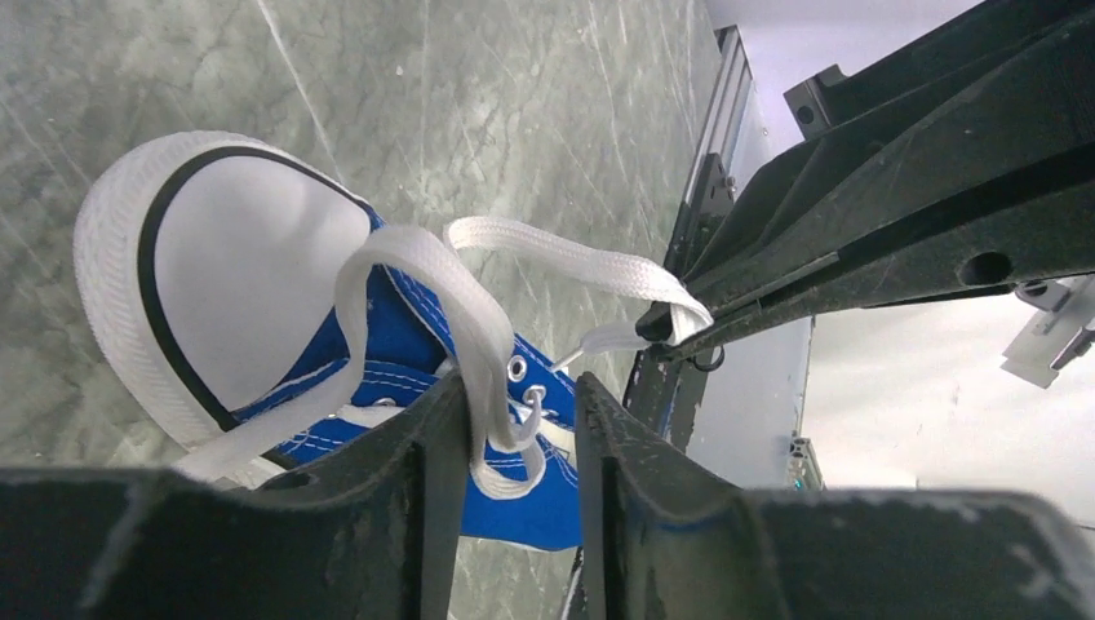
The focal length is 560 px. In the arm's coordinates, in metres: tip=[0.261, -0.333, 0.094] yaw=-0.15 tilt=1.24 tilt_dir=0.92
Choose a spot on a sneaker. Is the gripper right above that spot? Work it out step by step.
Sneaker: pixel (287, 313)
Going straight down, the gripper lands at: (329, 372)
Gap right in the image ~ -0.040 m
Gap up in the image ~ 0.016 m
Image right, in the arm's axes = (cos(yaw), sin(yaw)) = (cos(-0.15), sin(-0.15)) = (0.989, -0.149)
Image up, in the arm's axes = (-sin(yaw), cos(yaw)) = (0.149, 0.989)
Move = gap right * image right + gap up * image up = -0.040 * (0.989, -0.149) + 0.016 * (0.149, 0.989) = (-0.037, 0.022) m
New position = tip + move = (0.261, -0.333) + (-0.037, 0.022) = (0.224, -0.311) m
Distance to move = sqrt((-0.037)**2 + 0.022**2) = 0.043 m
Lined up (within 0.02 m)? 0.043 >= 0.02, so no
